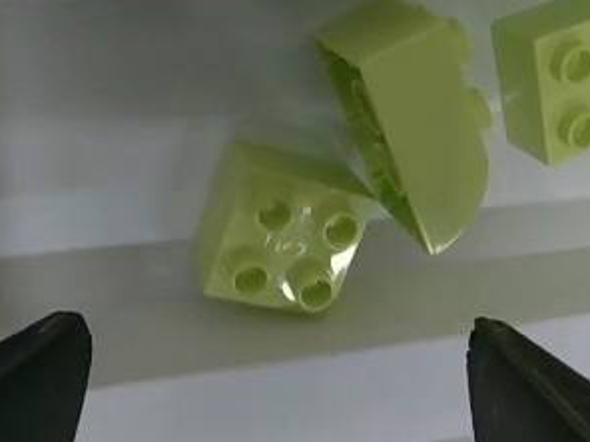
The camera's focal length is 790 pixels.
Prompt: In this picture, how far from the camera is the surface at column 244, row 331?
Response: 182 mm

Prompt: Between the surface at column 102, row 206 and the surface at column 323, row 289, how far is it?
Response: 54 mm

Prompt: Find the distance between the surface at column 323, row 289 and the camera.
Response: 180 mm

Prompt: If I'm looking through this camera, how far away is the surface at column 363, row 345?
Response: 177 mm

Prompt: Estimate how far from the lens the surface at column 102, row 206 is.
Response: 179 mm

